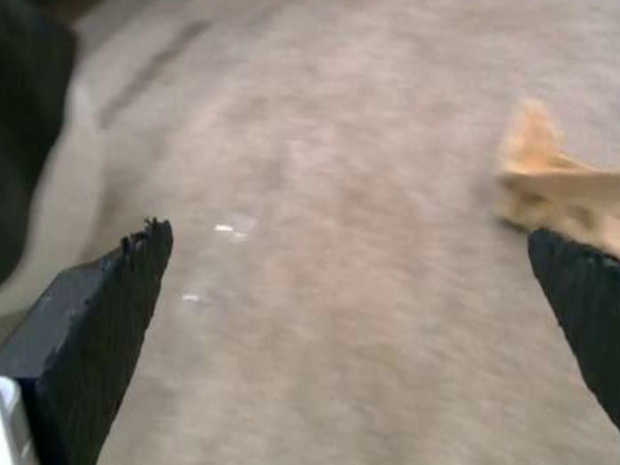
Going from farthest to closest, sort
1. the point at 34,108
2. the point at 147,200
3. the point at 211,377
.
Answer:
the point at 147,200 > the point at 211,377 > the point at 34,108

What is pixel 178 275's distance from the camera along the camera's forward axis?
0.47 metres

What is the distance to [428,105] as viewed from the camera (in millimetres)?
531

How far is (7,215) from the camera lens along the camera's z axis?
0.27 meters

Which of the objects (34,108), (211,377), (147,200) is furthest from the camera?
(147,200)

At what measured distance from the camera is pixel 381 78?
1.934 feet

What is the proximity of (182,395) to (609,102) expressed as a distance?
0.49 meters

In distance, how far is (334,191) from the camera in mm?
476

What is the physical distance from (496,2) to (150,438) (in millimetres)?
627

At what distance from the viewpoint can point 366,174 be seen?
482 mm

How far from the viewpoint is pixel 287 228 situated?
0.46m

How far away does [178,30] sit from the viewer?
81.8cm

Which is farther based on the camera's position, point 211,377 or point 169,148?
point 169,148

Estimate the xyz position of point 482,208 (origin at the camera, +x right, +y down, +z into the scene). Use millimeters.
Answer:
(167, -17, 418)

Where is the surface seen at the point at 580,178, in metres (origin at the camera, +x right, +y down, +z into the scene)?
(0.229, -0.034, 0.362)

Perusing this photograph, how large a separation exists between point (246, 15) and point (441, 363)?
24.58 inches

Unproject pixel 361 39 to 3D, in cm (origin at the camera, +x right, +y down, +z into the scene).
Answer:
(8.0, -22.2, 66.4)

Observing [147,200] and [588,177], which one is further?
[147,200]

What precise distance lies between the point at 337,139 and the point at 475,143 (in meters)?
0.16

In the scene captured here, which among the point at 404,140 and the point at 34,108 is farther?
the point at 404,140

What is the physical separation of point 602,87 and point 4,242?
1.870 feet

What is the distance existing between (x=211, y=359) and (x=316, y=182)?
0.612 feet

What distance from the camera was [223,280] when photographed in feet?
1.47
